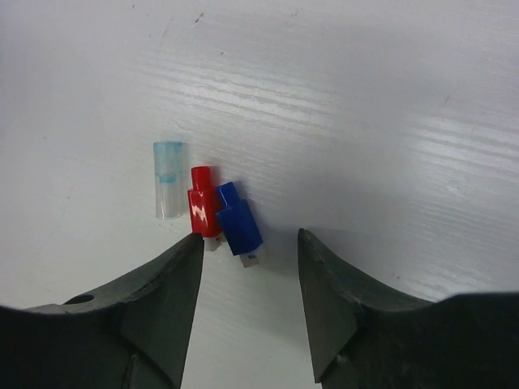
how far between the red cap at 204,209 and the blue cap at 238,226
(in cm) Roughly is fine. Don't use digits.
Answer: Two centimetres.
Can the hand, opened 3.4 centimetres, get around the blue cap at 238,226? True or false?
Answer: True.
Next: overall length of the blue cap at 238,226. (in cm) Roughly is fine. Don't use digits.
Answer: Three centimetres.
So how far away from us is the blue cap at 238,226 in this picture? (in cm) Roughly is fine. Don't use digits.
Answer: Fifteen centimetres.
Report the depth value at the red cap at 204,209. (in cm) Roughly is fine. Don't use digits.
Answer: Fifteen centimetres.
